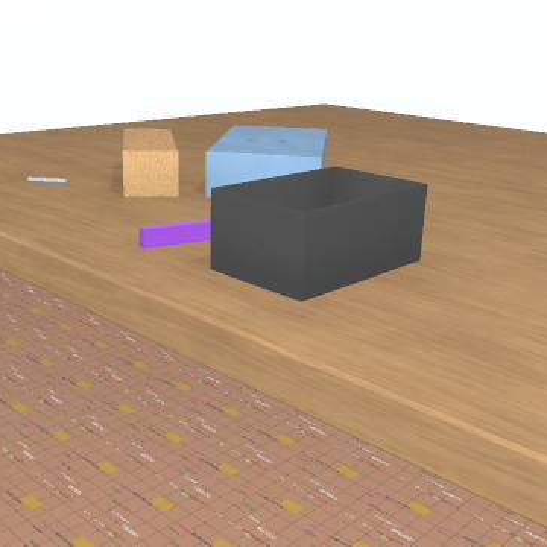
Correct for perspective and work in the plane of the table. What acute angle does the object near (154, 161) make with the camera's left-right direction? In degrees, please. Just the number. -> 80
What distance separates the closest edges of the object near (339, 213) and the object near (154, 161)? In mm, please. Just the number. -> 167
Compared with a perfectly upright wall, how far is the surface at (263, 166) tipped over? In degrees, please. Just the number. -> 0
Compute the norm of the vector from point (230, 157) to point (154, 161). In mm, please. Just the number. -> 66
